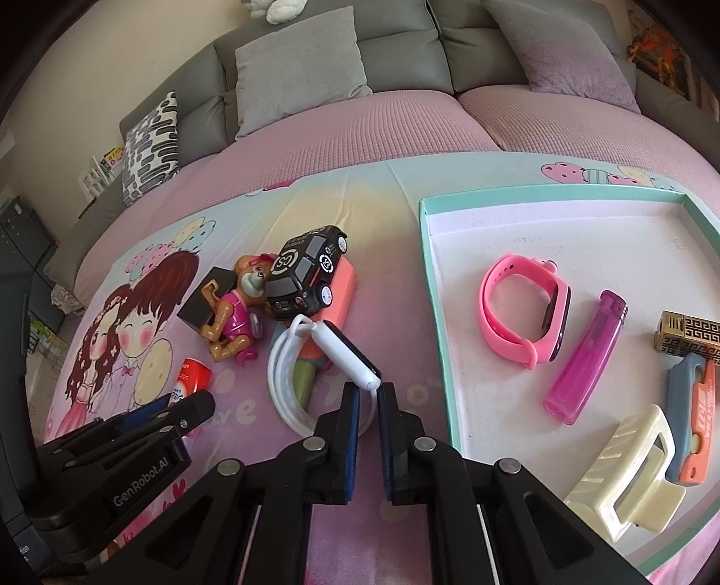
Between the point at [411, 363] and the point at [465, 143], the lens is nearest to the point at [411, 363].
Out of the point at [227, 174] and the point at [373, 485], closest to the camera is the point at [373, 485].
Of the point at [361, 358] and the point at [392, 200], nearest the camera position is the point at [361, 358].
